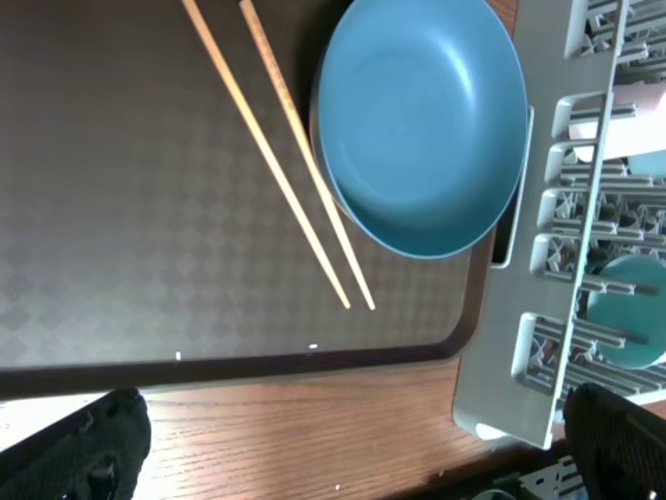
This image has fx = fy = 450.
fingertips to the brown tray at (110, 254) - 22.6 cm.
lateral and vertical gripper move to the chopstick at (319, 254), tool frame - 2.5 cm left; 8.2 cm down.
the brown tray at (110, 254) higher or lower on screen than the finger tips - Higher.
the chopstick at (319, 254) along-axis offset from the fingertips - 23.7 cm.
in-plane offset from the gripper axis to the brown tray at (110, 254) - 14.4 cm left; 4.7 cm down.
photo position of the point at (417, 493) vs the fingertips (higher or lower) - Lower.
